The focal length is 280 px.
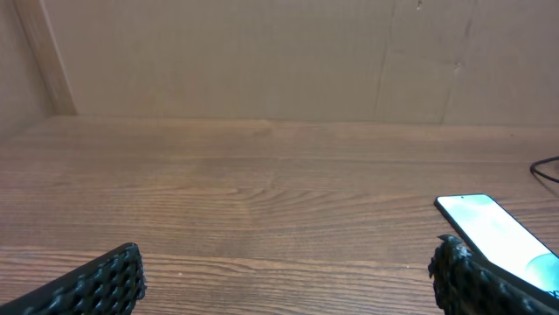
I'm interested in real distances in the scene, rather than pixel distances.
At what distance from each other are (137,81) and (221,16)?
22.7 centimetres

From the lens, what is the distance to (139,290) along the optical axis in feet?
0.296

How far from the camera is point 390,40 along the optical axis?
53.5 centimetres

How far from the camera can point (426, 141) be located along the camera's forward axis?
1.747 ft

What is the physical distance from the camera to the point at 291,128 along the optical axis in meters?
0.583

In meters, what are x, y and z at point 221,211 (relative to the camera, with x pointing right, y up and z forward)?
(-0.075, -0.068, 0.363)

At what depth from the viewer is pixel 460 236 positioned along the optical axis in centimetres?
32.4

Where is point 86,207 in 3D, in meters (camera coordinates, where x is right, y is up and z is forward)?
(-0.254, -0.065, 0.369)

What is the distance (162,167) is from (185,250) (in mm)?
189

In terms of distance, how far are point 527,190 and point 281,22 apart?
477 millimetres

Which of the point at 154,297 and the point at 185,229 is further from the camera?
the point at 185,229

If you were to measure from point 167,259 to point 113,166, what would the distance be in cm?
23.8

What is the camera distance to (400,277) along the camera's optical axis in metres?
0.279

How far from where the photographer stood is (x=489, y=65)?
21.59 inches

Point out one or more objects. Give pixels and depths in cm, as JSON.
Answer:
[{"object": "cardboard wall", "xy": [261, 52], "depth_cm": 55.6}]

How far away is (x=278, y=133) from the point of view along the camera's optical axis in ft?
1.846

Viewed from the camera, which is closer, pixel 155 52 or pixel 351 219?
pixel 351 219

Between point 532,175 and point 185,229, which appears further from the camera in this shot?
point 532,175
